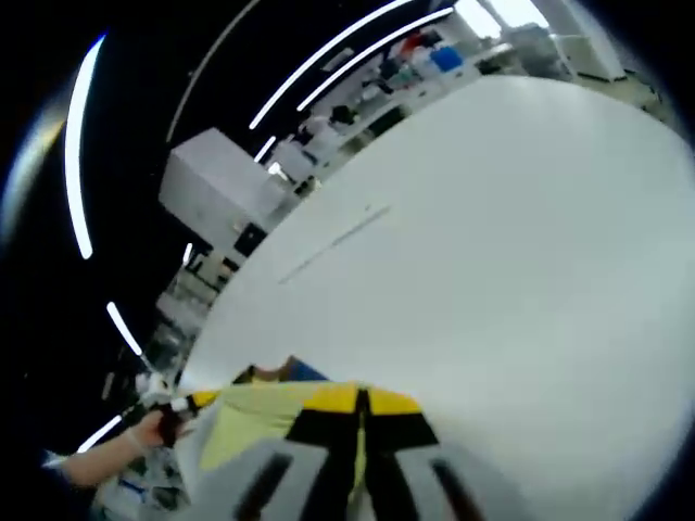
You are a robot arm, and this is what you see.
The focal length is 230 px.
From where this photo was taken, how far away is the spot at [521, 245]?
13.2cm
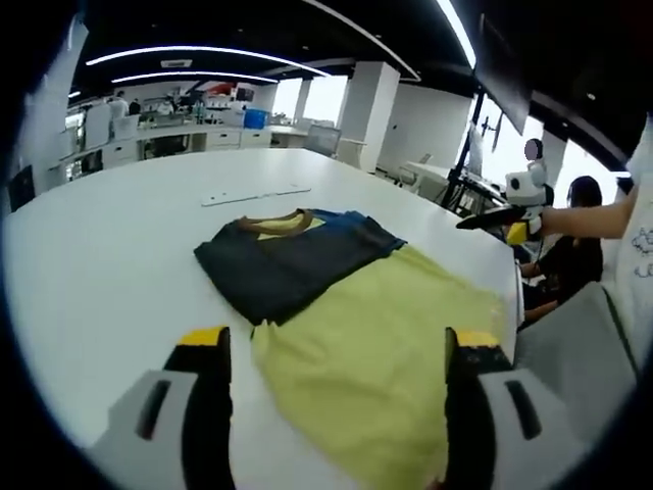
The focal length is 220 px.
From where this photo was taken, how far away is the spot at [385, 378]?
16.5cm
